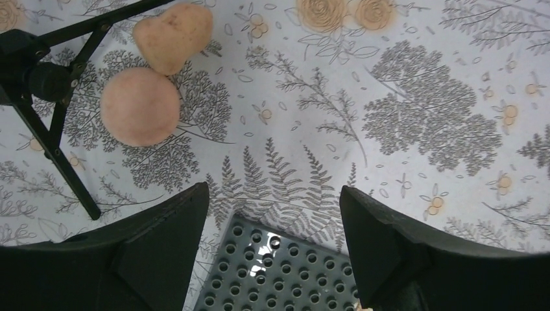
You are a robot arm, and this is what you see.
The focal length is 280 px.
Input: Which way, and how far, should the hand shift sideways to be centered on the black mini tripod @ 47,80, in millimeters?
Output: 123 millimeters to the left
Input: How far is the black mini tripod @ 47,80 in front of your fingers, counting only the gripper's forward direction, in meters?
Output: 0.048 meters
